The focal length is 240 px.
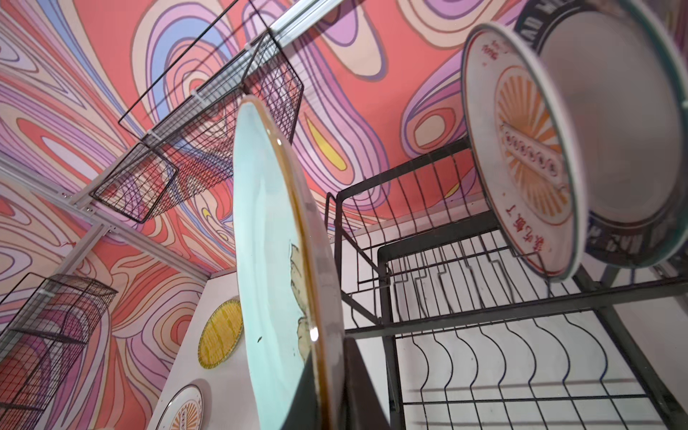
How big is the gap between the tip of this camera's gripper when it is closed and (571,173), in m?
0.14

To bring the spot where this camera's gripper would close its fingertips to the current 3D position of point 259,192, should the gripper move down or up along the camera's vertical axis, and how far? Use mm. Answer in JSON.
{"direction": "up", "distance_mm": 66}

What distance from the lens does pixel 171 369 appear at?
0.76 metres

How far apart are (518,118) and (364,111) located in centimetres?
29.4

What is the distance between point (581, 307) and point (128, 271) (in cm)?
105.3

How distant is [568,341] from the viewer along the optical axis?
1.042 ft

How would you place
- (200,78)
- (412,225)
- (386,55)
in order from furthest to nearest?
1. (412,225)
2. (200,78)
3. (386,55)

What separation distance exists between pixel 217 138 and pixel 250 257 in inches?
16.38

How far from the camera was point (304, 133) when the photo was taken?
507 millimetres

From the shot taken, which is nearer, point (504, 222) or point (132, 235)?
point (504, 222)

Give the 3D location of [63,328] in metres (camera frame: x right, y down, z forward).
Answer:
(-0.684, 0.270, 0.610)

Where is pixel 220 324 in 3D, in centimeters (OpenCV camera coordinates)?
(-34.1, 31.3, 73.6)

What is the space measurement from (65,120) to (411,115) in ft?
2.50

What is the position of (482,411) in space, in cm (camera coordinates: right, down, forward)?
(20.4, 24.8, 32.5)

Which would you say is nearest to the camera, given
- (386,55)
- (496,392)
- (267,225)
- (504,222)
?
(267,225)

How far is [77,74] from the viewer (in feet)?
1.54

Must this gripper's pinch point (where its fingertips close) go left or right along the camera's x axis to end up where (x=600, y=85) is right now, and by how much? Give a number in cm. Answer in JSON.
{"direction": "right", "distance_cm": 18.1}

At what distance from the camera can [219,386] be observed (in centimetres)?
61.8

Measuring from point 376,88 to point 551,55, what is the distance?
26.4cm

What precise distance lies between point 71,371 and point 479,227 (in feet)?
3.40

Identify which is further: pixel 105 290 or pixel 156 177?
pixel 105 290

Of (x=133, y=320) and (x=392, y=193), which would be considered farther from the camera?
(x=133, y=320)

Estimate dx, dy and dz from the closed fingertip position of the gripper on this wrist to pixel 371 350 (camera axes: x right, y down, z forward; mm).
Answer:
(70, 189, 364)

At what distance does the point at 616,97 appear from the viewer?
159 mm

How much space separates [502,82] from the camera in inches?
8.29

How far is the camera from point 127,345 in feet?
2.41

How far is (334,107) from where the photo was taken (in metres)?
0.46
